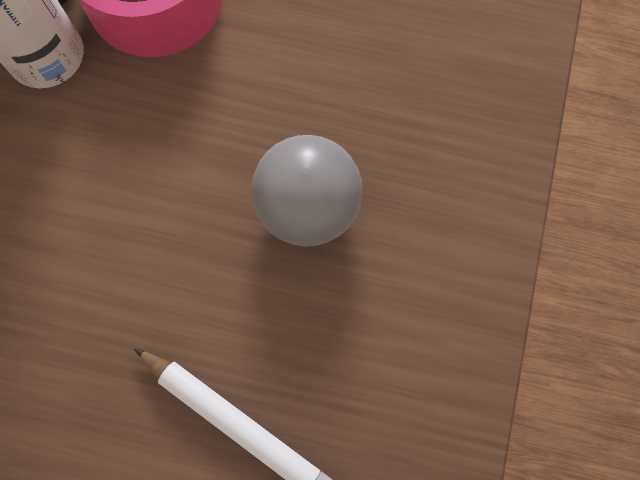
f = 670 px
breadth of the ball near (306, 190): 6.4 cm
